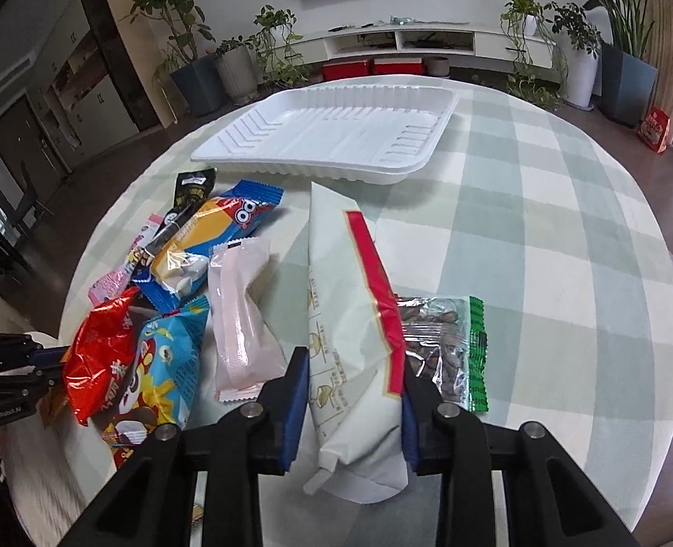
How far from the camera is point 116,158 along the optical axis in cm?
239.7

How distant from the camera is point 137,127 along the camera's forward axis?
2.458 meters

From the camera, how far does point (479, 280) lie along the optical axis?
0.155 meters

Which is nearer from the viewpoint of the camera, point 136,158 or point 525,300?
point 525,300

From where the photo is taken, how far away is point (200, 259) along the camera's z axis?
188 millimetres

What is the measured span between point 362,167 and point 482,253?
0.327ft

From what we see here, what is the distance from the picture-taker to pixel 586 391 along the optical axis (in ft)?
0.327

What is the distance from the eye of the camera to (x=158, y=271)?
18.2 cm

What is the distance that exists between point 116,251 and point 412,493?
36.2 cm

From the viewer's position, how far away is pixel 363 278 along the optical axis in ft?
0.393

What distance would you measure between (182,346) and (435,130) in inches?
9.11

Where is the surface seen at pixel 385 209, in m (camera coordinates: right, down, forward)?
(0.035, -0.046, 0.205)

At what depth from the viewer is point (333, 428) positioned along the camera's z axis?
8.1 centimetres

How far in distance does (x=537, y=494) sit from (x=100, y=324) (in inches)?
9.44

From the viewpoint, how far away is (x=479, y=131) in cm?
25.4

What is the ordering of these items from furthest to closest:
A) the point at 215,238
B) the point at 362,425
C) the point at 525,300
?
the point at 215,238
the point at 525,300
the point at 362,425

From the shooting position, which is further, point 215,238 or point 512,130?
point 512,130

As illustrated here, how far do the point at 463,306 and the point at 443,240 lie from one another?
0.166ft

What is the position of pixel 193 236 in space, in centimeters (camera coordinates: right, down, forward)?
(-10.1, -2.7, 18.8)

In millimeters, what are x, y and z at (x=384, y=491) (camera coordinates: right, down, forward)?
(18, 85, 90)

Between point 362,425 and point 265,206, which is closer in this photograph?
point 362,425

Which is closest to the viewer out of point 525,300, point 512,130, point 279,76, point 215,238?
point 525,300
